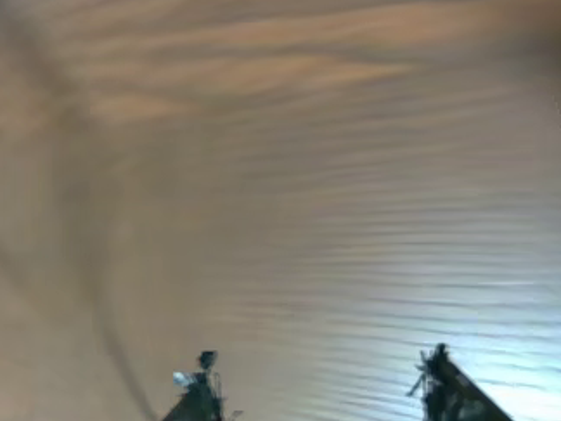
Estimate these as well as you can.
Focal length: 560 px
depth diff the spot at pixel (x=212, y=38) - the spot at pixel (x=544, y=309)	3 inches
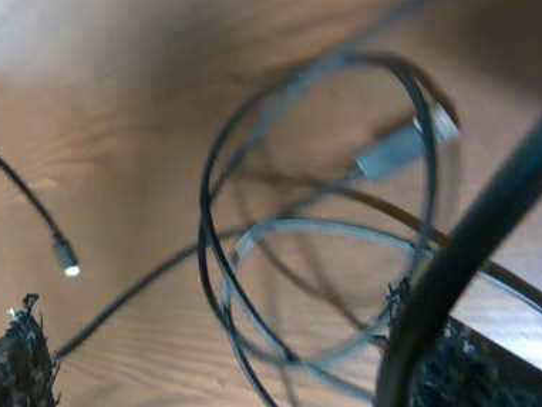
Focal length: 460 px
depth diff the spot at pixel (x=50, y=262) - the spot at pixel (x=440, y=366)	14 inches
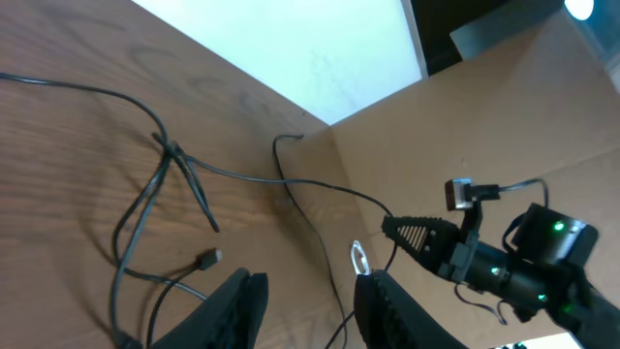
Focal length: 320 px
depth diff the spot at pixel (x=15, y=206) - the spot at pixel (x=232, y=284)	6 inches
